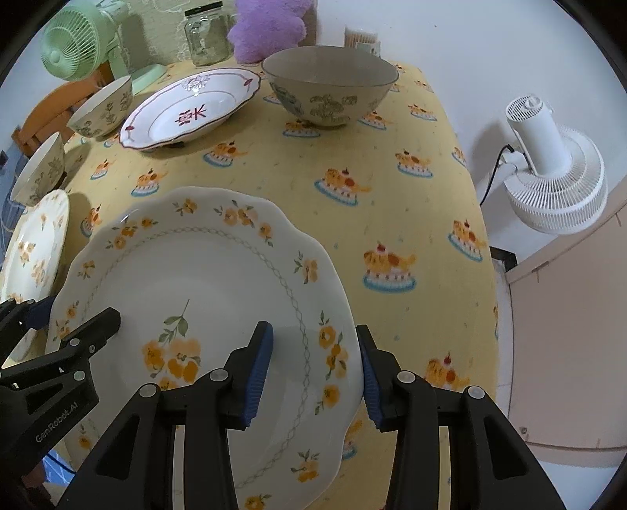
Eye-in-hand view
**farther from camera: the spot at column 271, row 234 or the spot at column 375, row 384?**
The spot at column 271, row 234.

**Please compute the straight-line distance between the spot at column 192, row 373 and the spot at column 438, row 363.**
Looks like 15.6 cm.

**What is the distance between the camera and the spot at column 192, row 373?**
It's roughly 12.2 cm from the lens.

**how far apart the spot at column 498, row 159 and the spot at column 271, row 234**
About 50.0 cm, straight-line.

